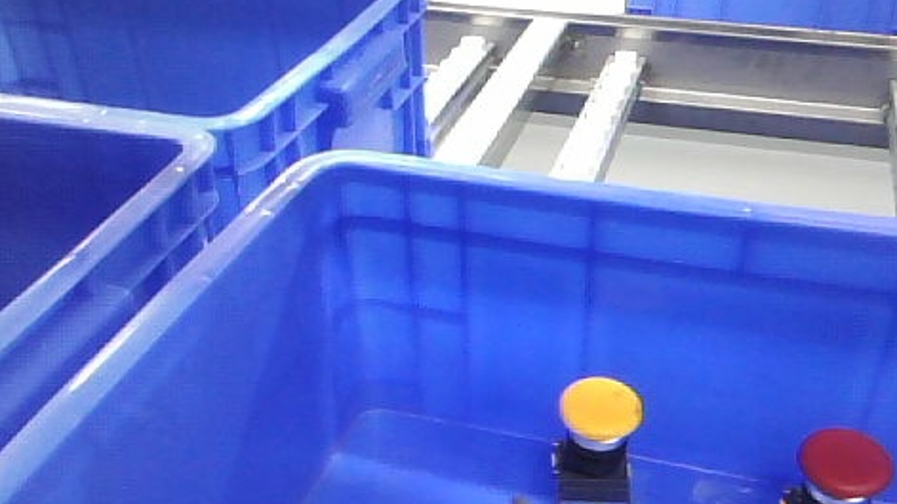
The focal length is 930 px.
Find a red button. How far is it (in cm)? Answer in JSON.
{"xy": [848, 466], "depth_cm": 38.6}
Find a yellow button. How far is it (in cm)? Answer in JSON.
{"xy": [602, 409], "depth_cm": 41.2}
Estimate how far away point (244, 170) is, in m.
0.477
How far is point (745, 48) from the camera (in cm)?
93.4
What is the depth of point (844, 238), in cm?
38.5
